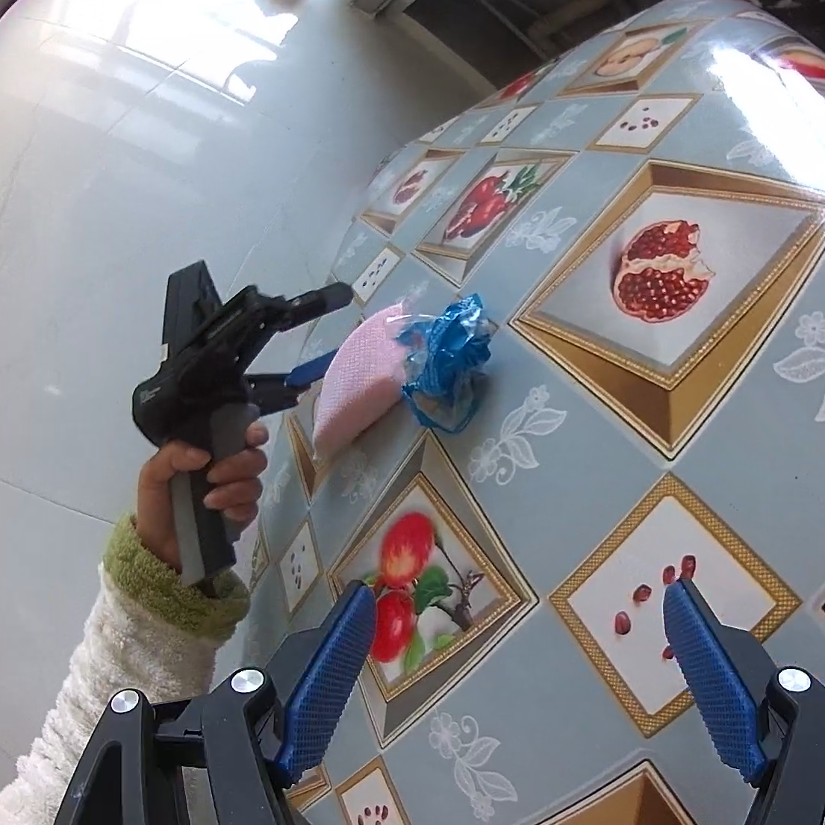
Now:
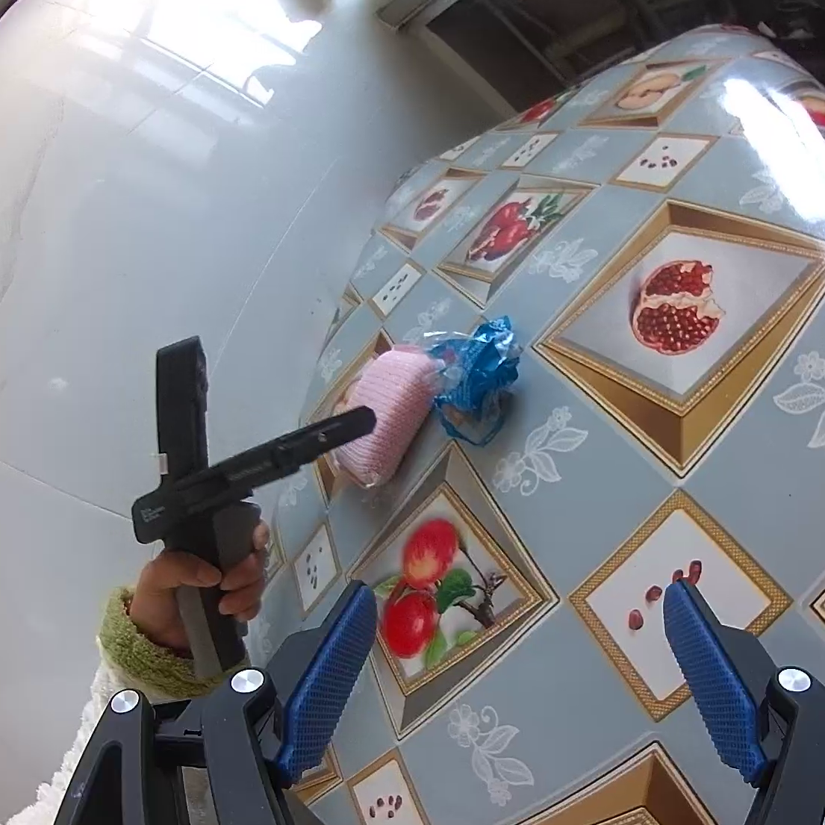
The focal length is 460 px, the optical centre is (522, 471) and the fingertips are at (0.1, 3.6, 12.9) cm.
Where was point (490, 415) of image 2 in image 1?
[463, 400]
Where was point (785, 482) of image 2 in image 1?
[789, 463]
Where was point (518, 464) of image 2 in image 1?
[493, 450]
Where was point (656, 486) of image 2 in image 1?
[643, 470]
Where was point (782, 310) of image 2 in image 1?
[779, 267]
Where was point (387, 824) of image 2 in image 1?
out of view
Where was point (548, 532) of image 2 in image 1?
[526, 525]
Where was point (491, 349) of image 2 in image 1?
[456, 326]
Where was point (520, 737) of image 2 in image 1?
[501, 749]
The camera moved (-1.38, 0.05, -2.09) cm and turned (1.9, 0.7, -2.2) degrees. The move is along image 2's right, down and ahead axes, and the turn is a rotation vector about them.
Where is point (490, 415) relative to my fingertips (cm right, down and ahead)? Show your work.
In image 1: (463, 400)
Lens distortion: small
Without the rotation = (463, 400) rotated by (-1.9, -0.7, 2.2) degrees = (460, 413)
Disparity in x = 460 - 490 = -30 px
Pixels from centre = 460 - 522 = -62 px
Depth = (focal length × move right - pixels from centre × move ahead) / disparity = (460 × (-1.38) - (-62) × (-2.09)) / (-30) = (-634.8 - 129.58) / (-30) = -764.38 / (-30) = 25.5 cm
Right of the camera = (x - centre x) × depth / focal length = (490 - 522) × 25.5 / 460 = -1.8 cm
Down from the camera = (y - centre y) × depth / focal length = (415 - 471) × 25.5 / 460 = -3.1 cm
From the fingertips = (right, down, depth) - fingertips = (-1.8, -3.1, 25.5) - (0.1, 3.6, 12.9) = (-1.9, -6.7, 12.6) cm
Is that point where the fingertips would close? no
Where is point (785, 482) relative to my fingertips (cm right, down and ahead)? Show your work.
In image 1: (789, 463)
Lens distortion: too large to triangulate
Depth by eye ≈ 14.9 cm
Right of the camera ≈ 9.6 cm
Down from the camera ≈ 0.4 cm
From the fingertips = (right, down, depth) - fingertips = (9.6, 0.4, 14.9) - (0.1, 3.6, 12.9) = (9.5, -3.2, 2.0) cm
Is that point where the fingertips would close? no
